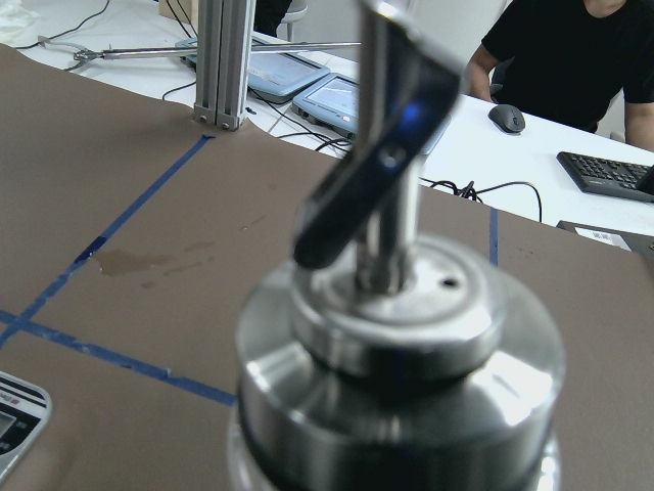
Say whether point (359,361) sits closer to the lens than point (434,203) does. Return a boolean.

True

